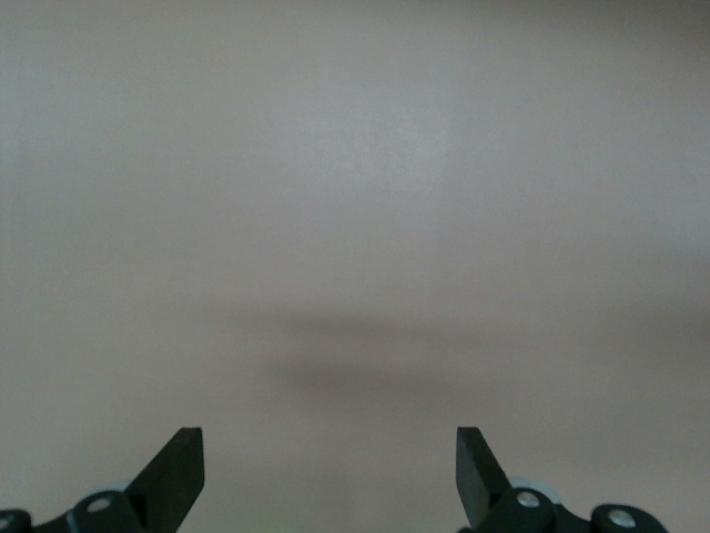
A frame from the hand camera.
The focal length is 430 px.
Prompt: Please determine how far apart the spot at [90, 271] and the spot at [591, 462] are.
(a) 51.7 cm (b) 80.8 cm
Response: b

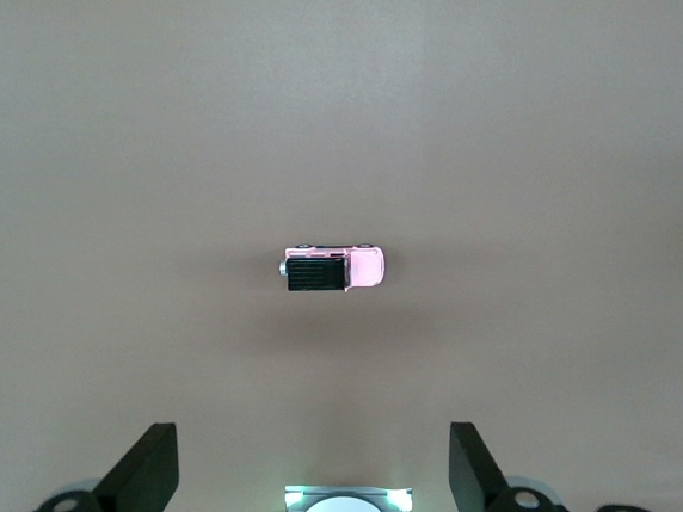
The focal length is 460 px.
Prompt: Please determine how far apart the spot at [622, 405] and the spot at [171, 171] are.
(a) 70.7 cm (b) 38.1 cm (c) 20.6 cm (d) 11.1 cm
Response: a

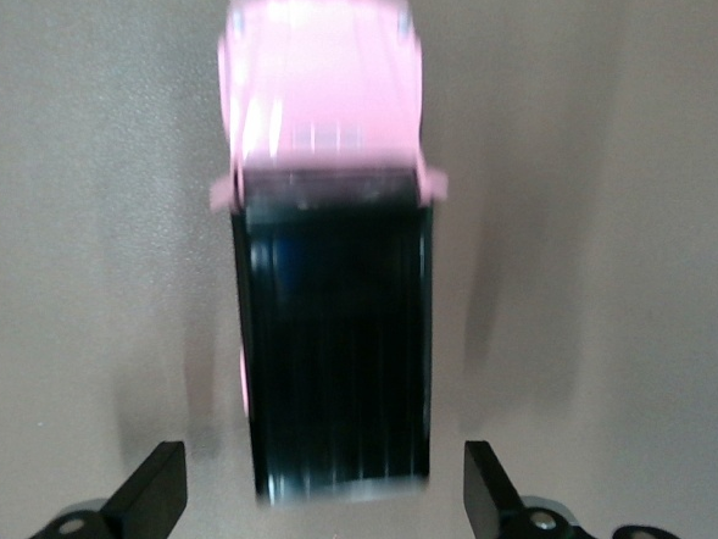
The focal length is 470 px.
Prompt: Please determine how far apart the spot at [398, 507] and the spot at [135, 526] are.
(a) 2.2 cm (b) 9.4 cm (c) 4.5 cm (d) 19.5 cm
Response: b

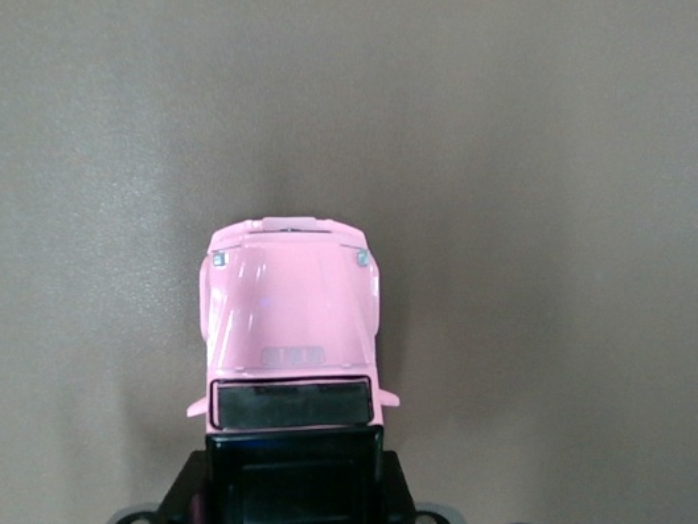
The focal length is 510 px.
Prompt: Please determine how far apart the spot at [631, 357] and the spot at [216, 189] are.
(a) 46.4 cm (b) 15.8 cm (c) 27.1 cm
Response: b

